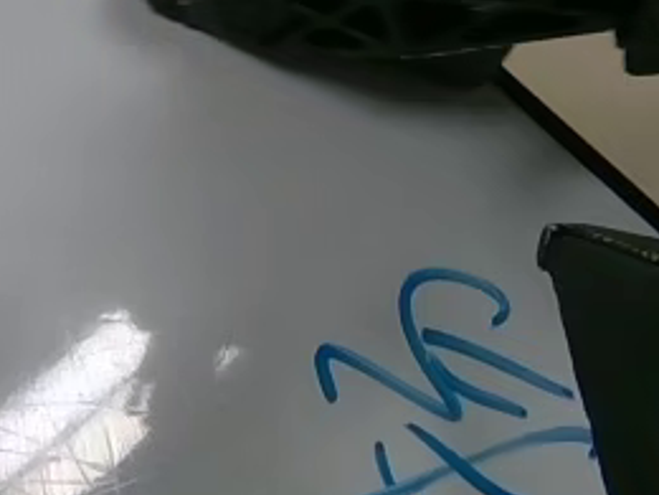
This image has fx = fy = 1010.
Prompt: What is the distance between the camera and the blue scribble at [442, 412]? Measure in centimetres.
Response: about 16.5cm

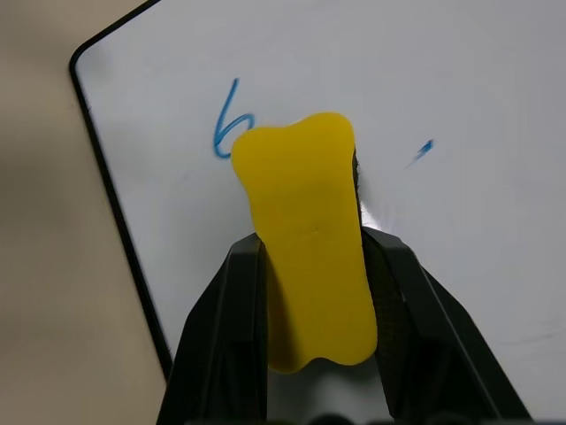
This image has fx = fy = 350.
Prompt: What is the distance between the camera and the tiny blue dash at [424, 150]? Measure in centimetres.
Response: about 11.4cm

